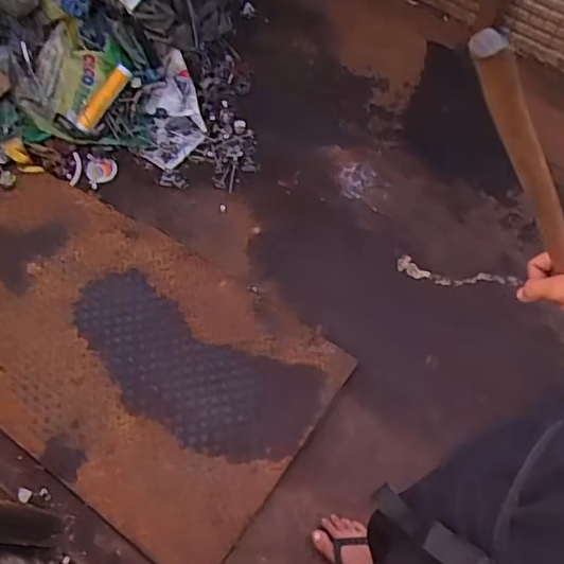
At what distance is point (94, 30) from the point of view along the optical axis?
1.406 metres

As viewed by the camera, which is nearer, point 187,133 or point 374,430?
point 374,430

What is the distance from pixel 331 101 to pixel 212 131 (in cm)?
34.8

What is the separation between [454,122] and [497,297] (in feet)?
1.713

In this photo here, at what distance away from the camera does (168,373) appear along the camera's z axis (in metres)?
1.344

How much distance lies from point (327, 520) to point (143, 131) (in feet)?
3.365

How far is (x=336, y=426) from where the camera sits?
4.497ft

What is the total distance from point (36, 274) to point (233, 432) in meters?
0.581

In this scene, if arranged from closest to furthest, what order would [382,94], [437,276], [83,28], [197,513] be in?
1. [197,513]
2. [83,28]
3. [437,276]
4. [382,94]

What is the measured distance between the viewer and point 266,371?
1373mm

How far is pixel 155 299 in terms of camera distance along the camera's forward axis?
1411 mm

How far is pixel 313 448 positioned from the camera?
1.331m

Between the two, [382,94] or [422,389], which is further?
[382,94]

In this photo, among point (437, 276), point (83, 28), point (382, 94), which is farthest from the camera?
point (382, 94)

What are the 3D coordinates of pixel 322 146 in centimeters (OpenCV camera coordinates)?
(11.2, -36.9, 162.6)

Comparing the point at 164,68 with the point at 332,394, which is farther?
the point at 164,68

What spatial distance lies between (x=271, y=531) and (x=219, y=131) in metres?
0.993

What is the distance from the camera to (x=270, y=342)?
1.392m

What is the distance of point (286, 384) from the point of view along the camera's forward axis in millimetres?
1363

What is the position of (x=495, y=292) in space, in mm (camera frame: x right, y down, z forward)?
(545, 26, 1520)

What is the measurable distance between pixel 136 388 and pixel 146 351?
3.42 inches

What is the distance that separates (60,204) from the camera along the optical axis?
4.678ft

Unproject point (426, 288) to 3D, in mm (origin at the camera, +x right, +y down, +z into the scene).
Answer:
(371, 18, 1524)
